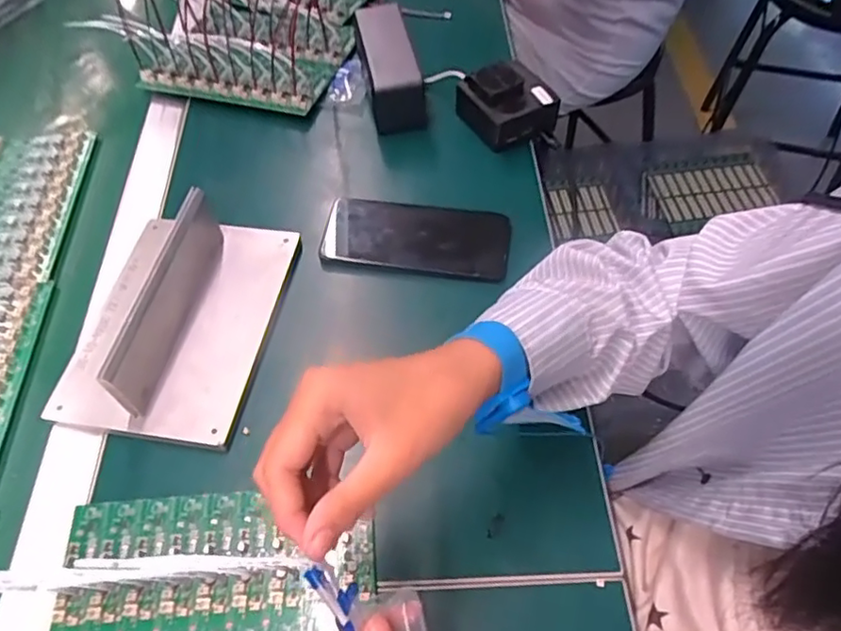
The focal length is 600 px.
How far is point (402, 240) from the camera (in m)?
0.505
